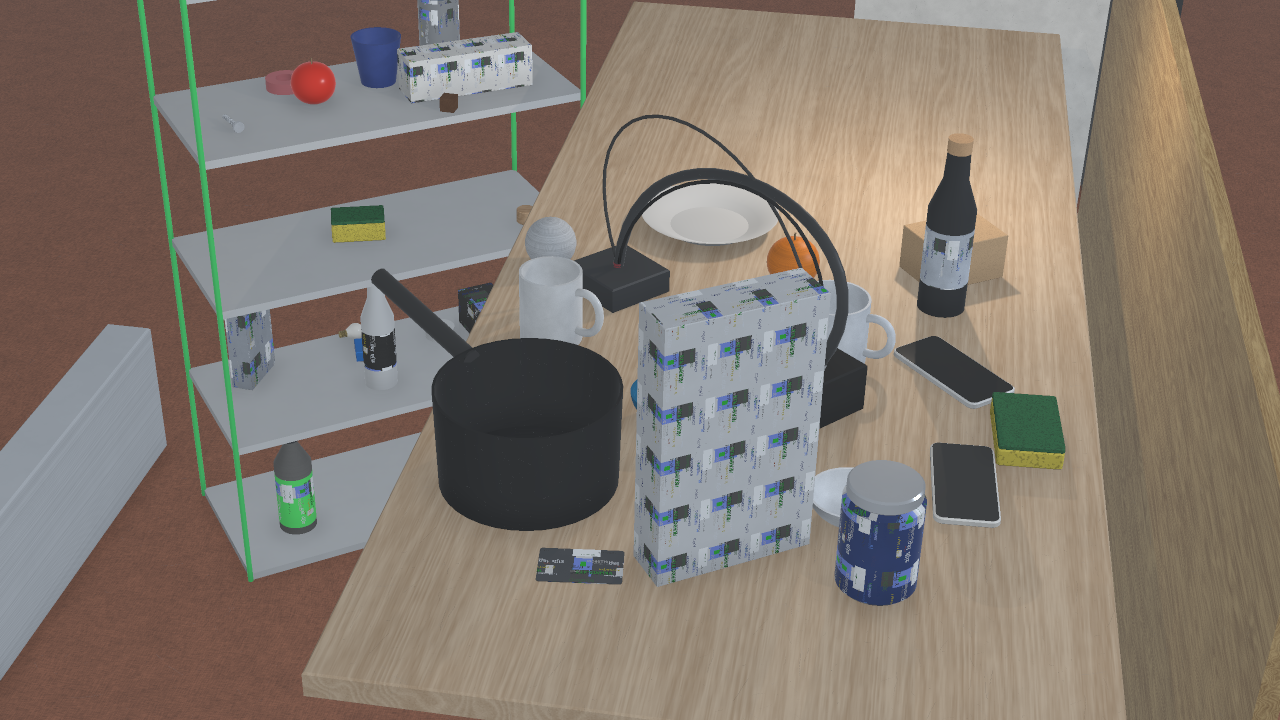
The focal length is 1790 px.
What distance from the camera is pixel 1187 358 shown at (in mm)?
1965

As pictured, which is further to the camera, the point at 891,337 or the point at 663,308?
the point at 891,337

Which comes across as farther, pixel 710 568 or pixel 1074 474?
pixel 1074 474

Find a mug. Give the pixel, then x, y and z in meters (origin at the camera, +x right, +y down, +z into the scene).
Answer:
[555, 300], at (-0.100, -0.070, 2.108)

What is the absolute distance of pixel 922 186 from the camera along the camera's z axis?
256.1 cm

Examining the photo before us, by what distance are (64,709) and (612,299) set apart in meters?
1.337

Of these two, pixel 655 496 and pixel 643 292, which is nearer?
pixel 655 496

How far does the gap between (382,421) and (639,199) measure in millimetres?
1621

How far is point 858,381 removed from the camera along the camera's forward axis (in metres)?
2.021

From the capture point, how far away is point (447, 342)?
1937mm

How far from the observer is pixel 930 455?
1.964 m

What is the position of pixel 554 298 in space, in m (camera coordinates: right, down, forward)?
(-0.101, -0.073, 2.106)

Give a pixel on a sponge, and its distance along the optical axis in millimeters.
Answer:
(1027, 430), 1970 millimeters

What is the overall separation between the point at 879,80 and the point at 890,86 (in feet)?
0.094

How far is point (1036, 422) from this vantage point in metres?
1.984

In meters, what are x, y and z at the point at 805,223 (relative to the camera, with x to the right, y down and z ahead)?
(0.180, -0.148, 1.937)

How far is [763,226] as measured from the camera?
241.1 cm

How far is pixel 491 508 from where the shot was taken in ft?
6.008

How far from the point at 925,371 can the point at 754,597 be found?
0.475 m
